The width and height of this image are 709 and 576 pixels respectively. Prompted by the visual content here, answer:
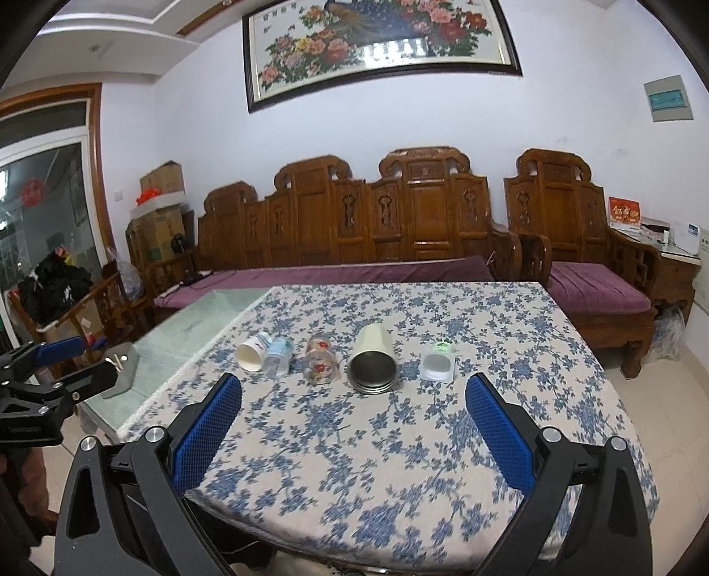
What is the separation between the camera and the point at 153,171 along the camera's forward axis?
176.4 centimetres

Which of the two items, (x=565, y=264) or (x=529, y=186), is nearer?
(x=565, y=264)

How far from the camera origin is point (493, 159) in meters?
1.320

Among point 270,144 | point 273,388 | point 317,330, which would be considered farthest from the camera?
point 270,144

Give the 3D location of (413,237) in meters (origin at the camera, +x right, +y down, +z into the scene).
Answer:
(0.337, -0.287, 1.524)

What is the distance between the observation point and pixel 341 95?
142.2 cm

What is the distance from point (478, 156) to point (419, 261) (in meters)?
0.724

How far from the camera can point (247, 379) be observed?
0.540 meters

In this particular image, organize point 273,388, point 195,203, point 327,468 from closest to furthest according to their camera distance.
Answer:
point 327,468 < point 273,388 < point 195,203

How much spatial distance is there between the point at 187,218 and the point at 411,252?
1904mm

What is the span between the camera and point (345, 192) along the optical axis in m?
1.601

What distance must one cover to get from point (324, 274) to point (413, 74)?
1.335 metres

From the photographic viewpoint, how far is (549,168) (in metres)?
1.185

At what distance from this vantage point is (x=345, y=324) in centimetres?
71.8

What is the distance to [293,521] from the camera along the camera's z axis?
0.808 feet

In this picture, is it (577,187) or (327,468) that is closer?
(327,468)

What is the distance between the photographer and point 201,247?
2.022 m

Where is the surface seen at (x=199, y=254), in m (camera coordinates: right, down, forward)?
(-1.301, -0.292, 2.043)

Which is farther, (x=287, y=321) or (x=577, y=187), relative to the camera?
(x=577, y=187)

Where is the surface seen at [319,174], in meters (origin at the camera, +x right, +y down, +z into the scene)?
(-0.218, -0.715, 1.622)

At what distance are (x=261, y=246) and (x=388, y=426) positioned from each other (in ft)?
5.562

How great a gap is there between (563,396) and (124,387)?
3.289ft

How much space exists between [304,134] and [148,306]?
5.360 feet
